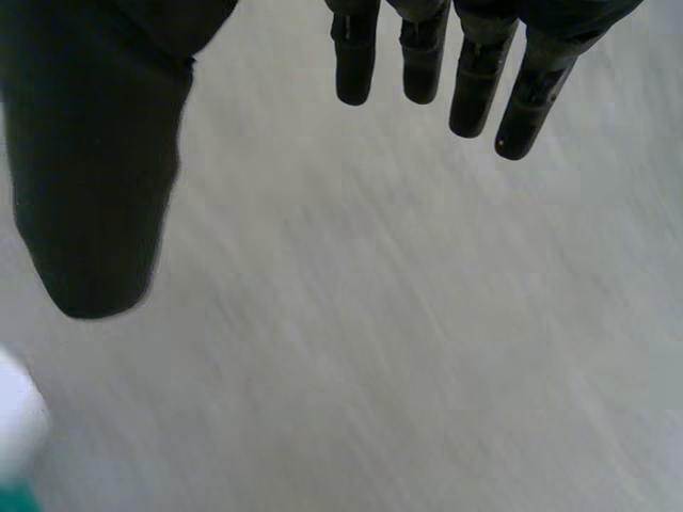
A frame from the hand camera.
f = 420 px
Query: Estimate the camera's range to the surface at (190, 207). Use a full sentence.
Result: From the viewpoint of this photo, the surface at (190, 207) is 57.7 centimeters away.
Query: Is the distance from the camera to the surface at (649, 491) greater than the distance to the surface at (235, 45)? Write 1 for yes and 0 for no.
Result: 1
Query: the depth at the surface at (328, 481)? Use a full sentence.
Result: The surface at (328, 481) lies at roughly 71.5 centimeters from the camera.
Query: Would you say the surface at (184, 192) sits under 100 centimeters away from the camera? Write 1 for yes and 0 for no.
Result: 1
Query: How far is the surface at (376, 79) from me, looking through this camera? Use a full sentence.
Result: In camera coordinates, the surface at (376, 79) has a depth of 61.8 centimeters.
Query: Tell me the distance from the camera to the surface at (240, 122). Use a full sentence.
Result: Seen from the camera, the surface at (240, 122) lies at a depth of 57.6 centimeters.
